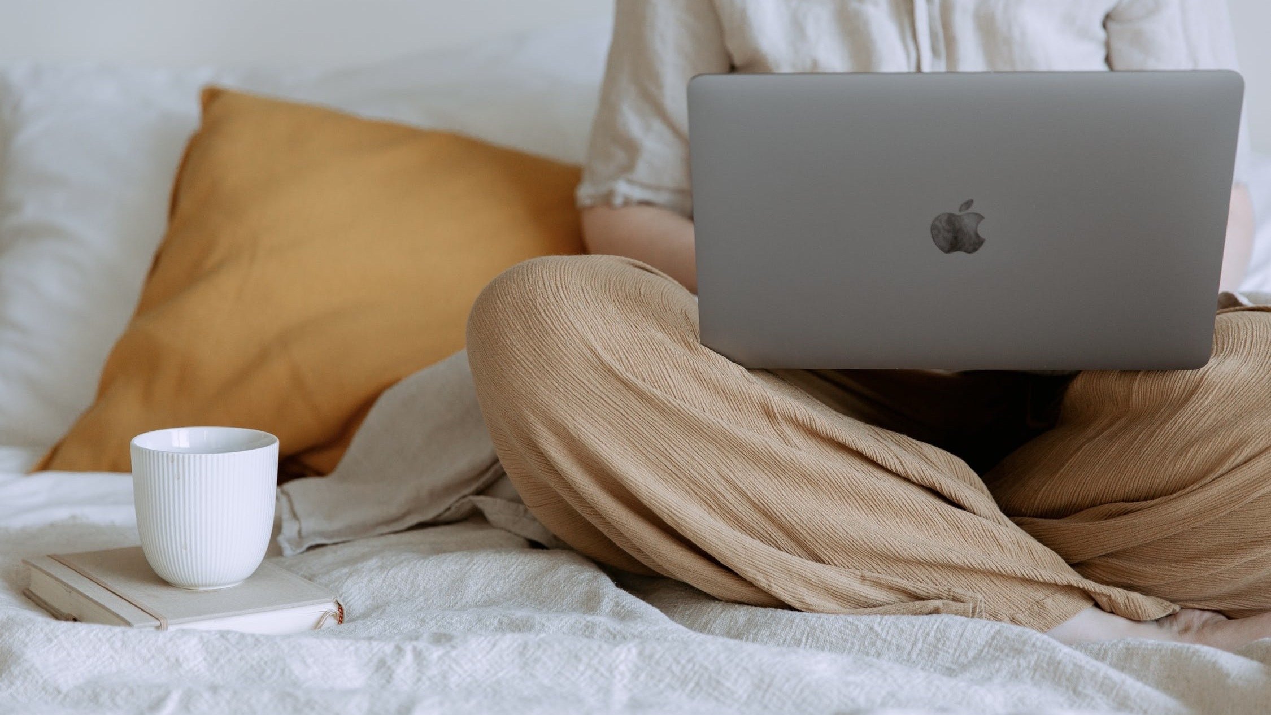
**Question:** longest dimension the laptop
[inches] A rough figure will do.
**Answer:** Approximately 11in

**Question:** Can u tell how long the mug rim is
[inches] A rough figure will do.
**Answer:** Approximately 3in

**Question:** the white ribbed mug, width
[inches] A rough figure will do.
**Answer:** Approximately 4in

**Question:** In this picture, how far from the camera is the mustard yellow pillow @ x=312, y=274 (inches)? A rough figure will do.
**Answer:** Approximately 56in

